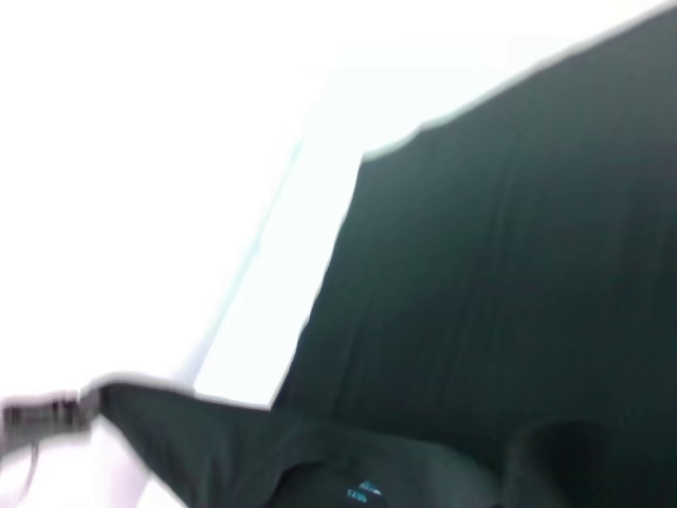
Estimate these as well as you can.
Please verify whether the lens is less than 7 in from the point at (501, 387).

No

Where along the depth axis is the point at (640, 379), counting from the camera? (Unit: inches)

Roughly 14.1 in

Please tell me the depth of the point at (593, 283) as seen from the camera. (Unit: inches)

Roughly 16.3 in

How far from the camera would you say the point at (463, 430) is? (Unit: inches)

Roughly 17.2 in

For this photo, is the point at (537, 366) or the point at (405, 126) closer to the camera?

The point at (537, 366)

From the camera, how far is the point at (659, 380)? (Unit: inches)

Roughly 13.8 in

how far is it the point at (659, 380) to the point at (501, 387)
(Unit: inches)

Roughly 4.1 in

